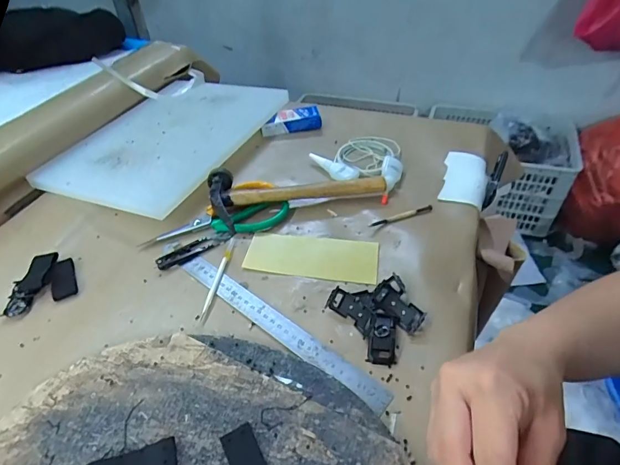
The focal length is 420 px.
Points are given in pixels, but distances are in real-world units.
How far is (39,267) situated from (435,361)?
0.461 m

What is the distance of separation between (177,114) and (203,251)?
1.173 ft

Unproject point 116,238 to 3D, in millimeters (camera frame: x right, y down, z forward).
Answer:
(-257, 8, 553)

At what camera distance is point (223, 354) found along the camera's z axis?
39.3cm

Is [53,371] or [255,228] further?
[255,228]

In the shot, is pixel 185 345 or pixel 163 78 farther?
pixel 163 78

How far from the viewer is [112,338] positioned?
1.417 feet

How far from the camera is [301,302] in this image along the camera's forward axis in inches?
17.86

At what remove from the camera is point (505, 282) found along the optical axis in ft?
1.734

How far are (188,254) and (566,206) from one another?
1391mm

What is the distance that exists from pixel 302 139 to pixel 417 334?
43.3cm

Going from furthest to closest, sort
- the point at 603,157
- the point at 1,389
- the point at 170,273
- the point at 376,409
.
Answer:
the point at 603,157
the point at 170,273
the point at 1,389
the point at 376,409

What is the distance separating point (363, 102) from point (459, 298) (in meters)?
1.637

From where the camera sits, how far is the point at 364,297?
451mm

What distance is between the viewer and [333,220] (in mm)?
547

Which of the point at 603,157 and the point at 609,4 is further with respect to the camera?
the point at 603,157

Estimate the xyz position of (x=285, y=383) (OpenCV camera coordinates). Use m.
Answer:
(-0.022, 0.134, 0.369)

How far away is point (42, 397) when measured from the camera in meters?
0.370

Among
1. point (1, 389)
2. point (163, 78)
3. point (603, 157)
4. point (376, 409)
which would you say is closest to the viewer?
point (376, 409)

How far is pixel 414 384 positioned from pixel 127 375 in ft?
0.857

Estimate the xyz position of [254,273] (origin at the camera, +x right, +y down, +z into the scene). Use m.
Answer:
(-0.065, 0.048, 0.488)

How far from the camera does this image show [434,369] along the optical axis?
1.256ft

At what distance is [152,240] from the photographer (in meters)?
0.540
